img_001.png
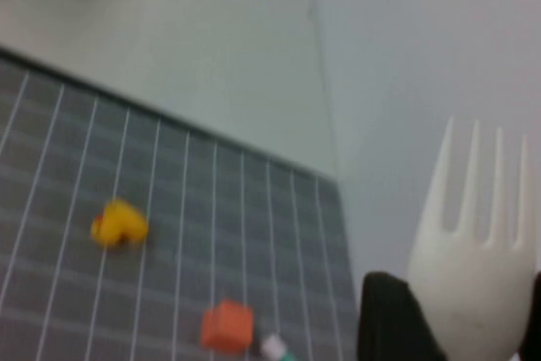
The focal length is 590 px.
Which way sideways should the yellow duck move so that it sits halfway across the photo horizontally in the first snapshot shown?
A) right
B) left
A) right

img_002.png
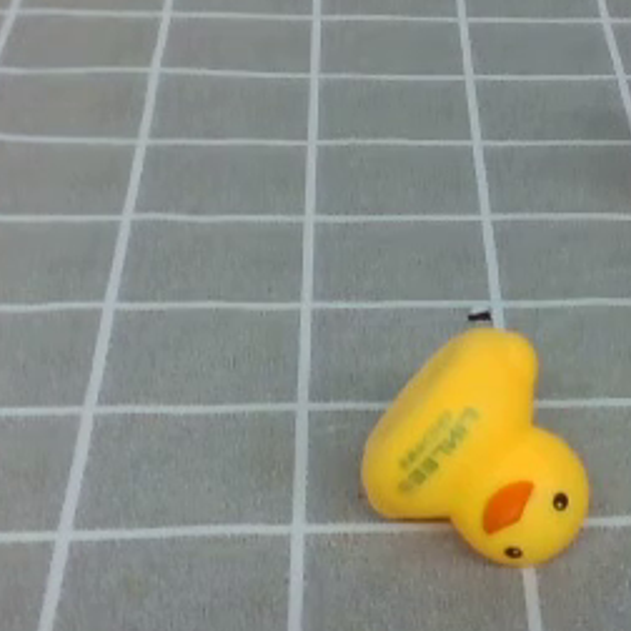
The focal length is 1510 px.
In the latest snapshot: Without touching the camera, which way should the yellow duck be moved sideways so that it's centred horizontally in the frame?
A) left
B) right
A) left

